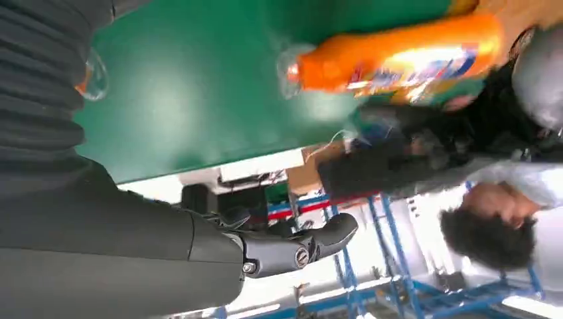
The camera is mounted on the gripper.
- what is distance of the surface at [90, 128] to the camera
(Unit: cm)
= 45.2
